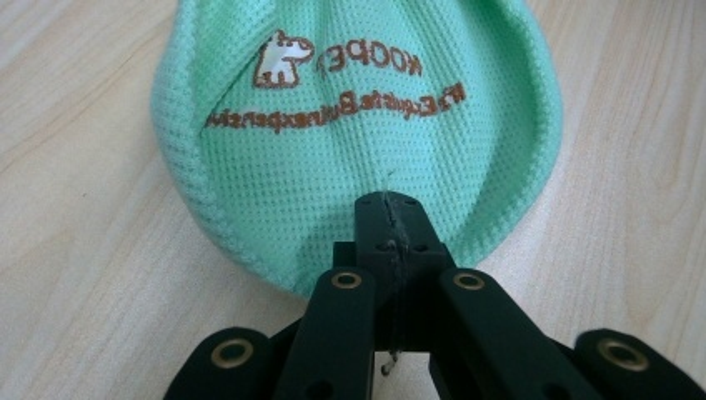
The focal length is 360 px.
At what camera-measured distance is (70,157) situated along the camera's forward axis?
4.43 inches

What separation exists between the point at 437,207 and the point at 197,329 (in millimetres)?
76

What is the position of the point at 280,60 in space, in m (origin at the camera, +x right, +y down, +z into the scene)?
(-0.022, -0.042, 0.108)

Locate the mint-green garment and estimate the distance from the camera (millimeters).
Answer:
[358, 140], 99 millimeters

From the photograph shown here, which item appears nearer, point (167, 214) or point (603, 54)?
point (167, 214)

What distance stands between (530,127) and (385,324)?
7.4cm

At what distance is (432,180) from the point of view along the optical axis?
101 millimetres

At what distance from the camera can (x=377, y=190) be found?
0.323 ft

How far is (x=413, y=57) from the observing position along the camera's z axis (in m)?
0.114

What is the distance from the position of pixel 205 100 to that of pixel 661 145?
0.529ft

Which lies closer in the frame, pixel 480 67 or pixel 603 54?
pixel 480 67

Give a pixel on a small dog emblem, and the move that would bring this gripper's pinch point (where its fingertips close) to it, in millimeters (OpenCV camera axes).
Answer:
(285, 57), offset (-30, -50, -5)

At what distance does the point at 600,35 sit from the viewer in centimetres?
14.8

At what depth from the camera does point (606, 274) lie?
11.9cm

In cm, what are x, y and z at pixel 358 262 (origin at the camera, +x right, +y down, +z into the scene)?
(0.1, 1.3, 7.6)

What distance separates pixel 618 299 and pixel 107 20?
7.84 inches

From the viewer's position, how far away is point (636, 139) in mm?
135

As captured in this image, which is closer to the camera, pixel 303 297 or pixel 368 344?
pixel 368 344

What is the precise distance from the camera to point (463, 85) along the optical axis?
0.367 feet
